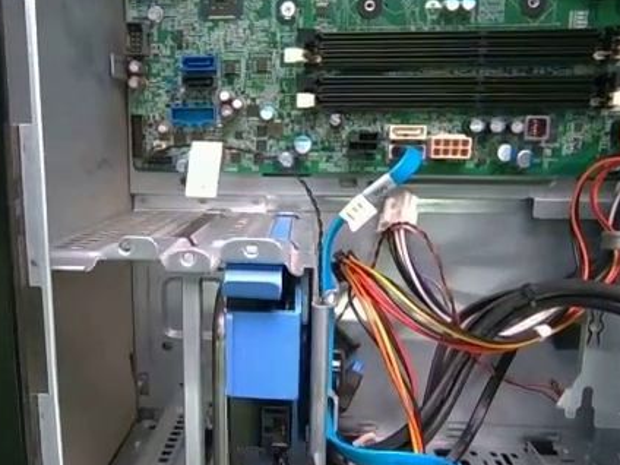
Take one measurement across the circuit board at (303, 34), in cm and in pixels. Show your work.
Physical size ≈ 22.9 cm
Opposite edges: (129, 34), (619, 34)
Size in pixels = 619 - 129 = 490 px
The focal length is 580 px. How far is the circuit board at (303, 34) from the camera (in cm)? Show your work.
Distance = focal length * physical size / size in pixels = 580 * 22.9 / 490 = 27.1 cm
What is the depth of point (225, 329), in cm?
16.9
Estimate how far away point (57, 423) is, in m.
0.171
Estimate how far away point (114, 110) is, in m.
0.290
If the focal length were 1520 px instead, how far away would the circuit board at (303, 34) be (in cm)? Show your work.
Distance = focal length * physical size / size in pixels = 1520 * 22.9 / 490 = 71.0 cm
